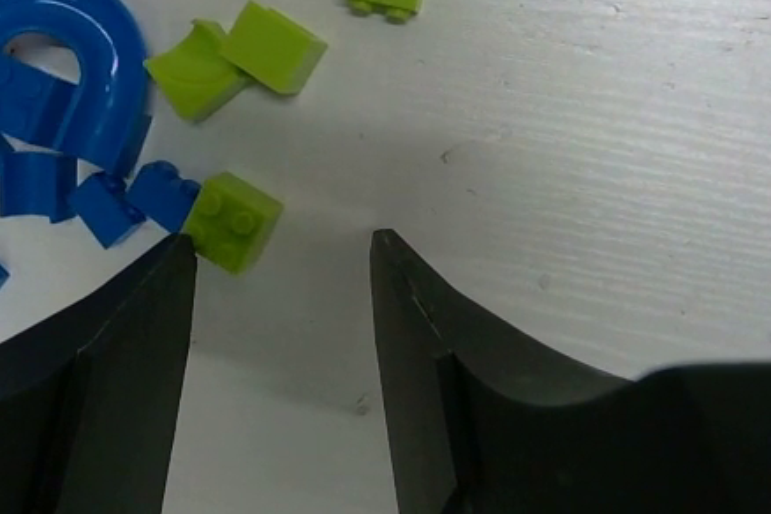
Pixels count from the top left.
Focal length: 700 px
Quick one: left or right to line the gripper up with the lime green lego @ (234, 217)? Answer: left
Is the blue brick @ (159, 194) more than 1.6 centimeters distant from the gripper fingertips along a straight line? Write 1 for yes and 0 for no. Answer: 1
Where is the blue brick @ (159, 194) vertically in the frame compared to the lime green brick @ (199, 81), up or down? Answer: down
